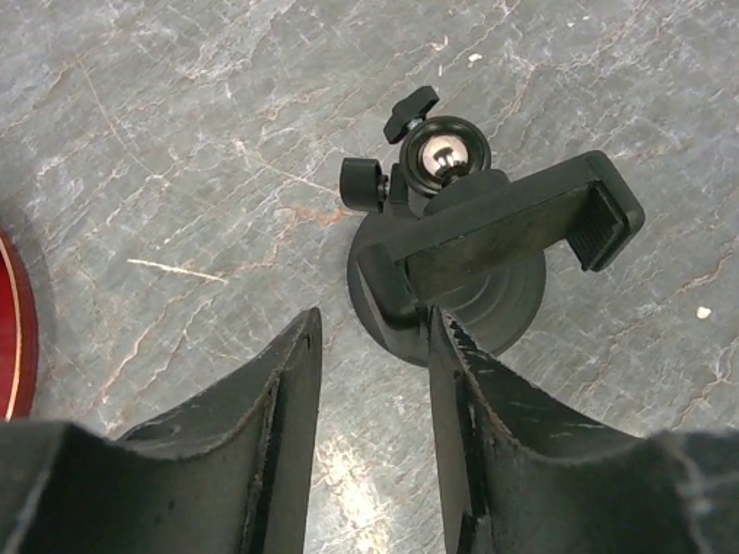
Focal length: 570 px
Give me the depth of the point at x=534, y=149. A rough figure will do.

13 inches

Seen from the camera, which is farther off, the point at x=210, y=448 or the point at x=429, y=325?

the point at x=429, y=325

Is the point at x=47, y=8 in excess of 30 inches from the lens?

nope

Looking at this photo, is the point at x=589, y=426 farther from the camera than the point at x=666, y=169?

nope

